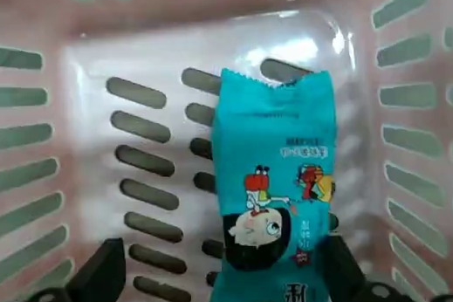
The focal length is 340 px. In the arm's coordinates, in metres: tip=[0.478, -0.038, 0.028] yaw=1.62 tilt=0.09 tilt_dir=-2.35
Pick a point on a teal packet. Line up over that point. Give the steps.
Teal packet: at (274, 134)
Spot straight below the gripper: (227, 239)
Gap right in the picture ≈ 0.021 m
Gap up in the picture ≈ 0.049 m
Picture right, in the arm's axes = (cos(yaw), sin(yaw)) = (cos(1.62), sin(1.62)) = (-0.049, 0.999)
Picture up, in the arm's axes = (-sin(yaw), cos(yaw)) = (-0.999, -0.049)
Move = gap right × picture right + gap up × picture up = 0.021 × (-0.049, 0.999) + 0.049 × (-0.999, -0.049) = (-0.050, 0.019) m
Target = tip + move = (0.478, -0.038) + (-0.050, 0.019) = (0.428, -0.019) m
Distance to move = √((-0.050)² + 0.019²) = 0.053 m
Lined up before the move (within 0.02 m)? 0.053 ≥ 0.02, so no
